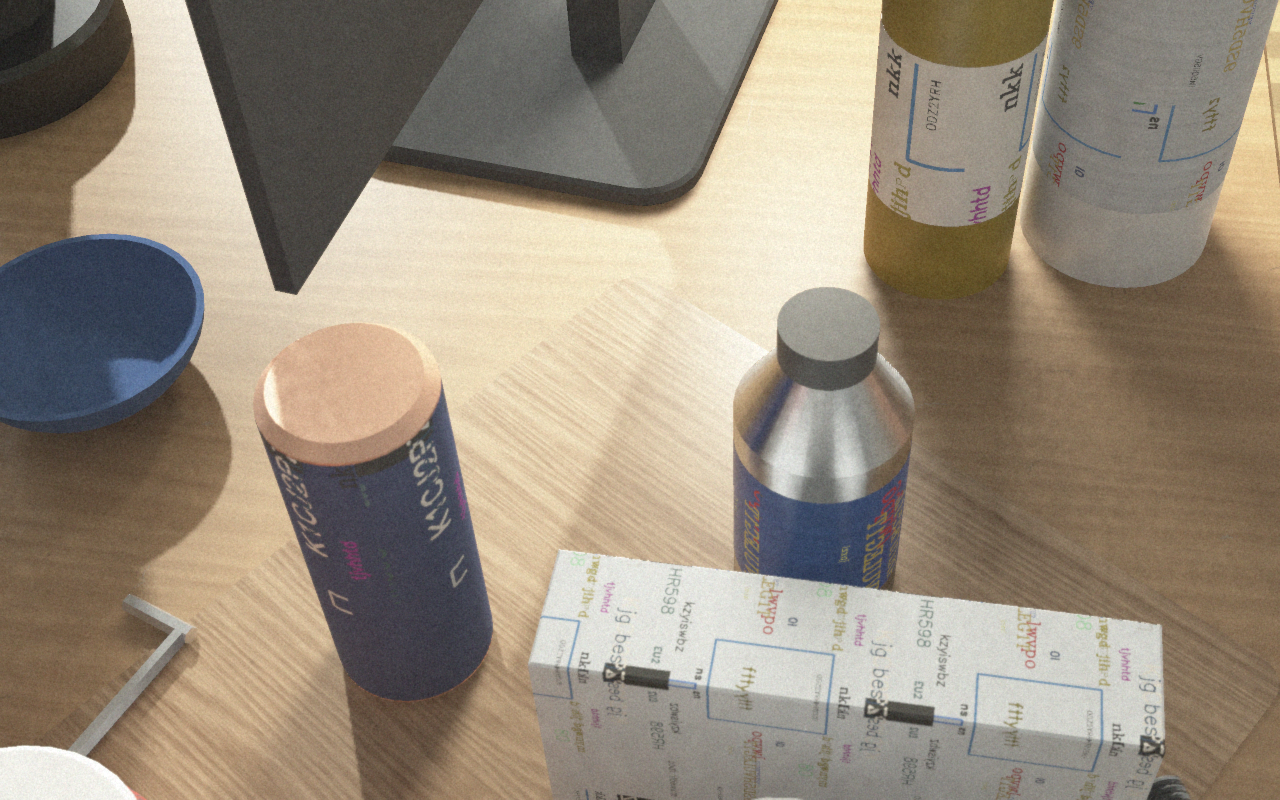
- What's the range from the camera to the can at (x=378, y=506)? Don't use digits.
- Forty-five centimetres
- what is distance between the hex key at (x=143, y=675) and the can at (x=378, y=506)
Don't use digits.
- Fourteen centimetres
- depth of the bottle at (x=822, y=448)
Don't use digits.
- Forty-eight centimetres
- How much farther from the camera is the surface at (x=1034, y=199) than the surface at (x=316, y=141)? Don't use digits.
- Thirteen centimetres
